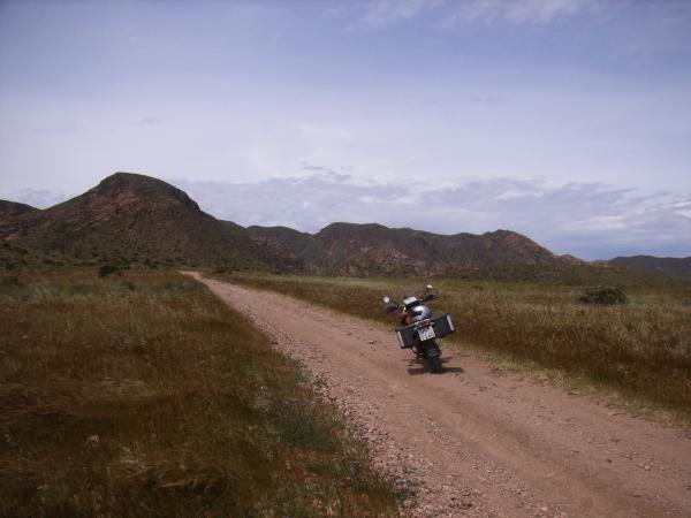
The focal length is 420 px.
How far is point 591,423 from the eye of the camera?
646 cm

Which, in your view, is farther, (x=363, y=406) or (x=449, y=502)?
(x=363, y=406)

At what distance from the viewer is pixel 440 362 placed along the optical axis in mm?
10398

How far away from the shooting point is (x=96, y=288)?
82.5 ft

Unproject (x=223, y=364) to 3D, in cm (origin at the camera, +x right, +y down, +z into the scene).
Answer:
(-250, 217, 868)

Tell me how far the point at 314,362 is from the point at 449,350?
12.7ft

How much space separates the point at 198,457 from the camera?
438 centimetres

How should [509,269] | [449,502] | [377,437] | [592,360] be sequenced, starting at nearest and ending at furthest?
[449,502], [377,437], [592,360], [509,269]

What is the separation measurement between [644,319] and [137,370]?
44.5ft

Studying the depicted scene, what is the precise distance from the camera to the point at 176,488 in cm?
403

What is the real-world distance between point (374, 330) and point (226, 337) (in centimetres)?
585

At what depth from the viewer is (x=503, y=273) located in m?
70.8

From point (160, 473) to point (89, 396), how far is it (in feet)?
9.21

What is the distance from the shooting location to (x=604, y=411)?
691 centimetres

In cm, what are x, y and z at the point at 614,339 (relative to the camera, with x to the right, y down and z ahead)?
(641, 191, 1004)

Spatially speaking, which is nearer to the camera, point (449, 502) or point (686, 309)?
point (449, 502)

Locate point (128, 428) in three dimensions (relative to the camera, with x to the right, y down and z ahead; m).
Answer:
(-2.72, 2.13, 5.27)

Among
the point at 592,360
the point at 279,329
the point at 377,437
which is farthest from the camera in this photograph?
the point at 279,329

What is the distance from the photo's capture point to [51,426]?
5363mm

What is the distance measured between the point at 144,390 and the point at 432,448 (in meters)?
4.36

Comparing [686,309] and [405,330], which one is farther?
[686,309]

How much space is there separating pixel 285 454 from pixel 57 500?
2.21m

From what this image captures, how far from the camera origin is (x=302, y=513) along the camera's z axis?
3.77 meters
